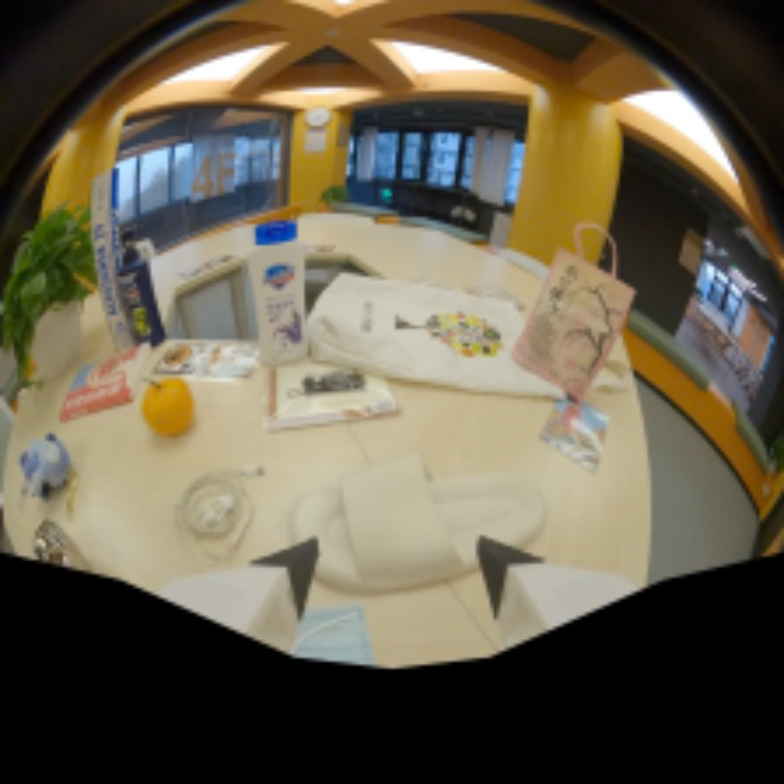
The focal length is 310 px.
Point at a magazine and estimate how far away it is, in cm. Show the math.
Position in the image: (327, 397)
Endpoints: (271, 398), (385, 384)
Apparent size = √((385 − 271)² + (398 − 384)²) = 115 px
Actual size ≈ 15.2 cm
Distance from the camera = focal length × actual size ÷ apparent size = 310 × 15.2 ÷ 115 = 41.0 cm
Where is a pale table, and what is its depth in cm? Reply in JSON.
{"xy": [589, 519], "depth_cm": 27.7}
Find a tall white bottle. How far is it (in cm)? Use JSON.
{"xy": [281, 295], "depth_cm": 36.2}
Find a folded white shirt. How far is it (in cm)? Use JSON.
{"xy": [421, 334], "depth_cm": 51.2}
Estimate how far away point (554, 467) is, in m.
0.335
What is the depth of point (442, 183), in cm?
426.3
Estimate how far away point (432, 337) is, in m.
0.511
